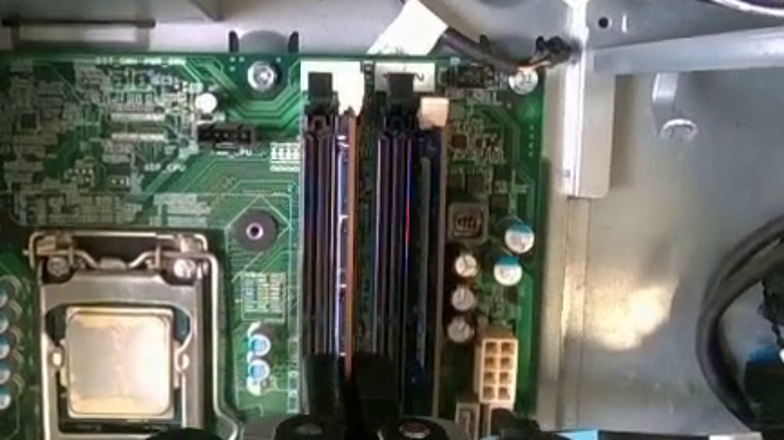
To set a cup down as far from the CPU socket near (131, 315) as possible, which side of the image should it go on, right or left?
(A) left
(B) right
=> B
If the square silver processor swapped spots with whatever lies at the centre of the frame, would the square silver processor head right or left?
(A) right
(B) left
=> A
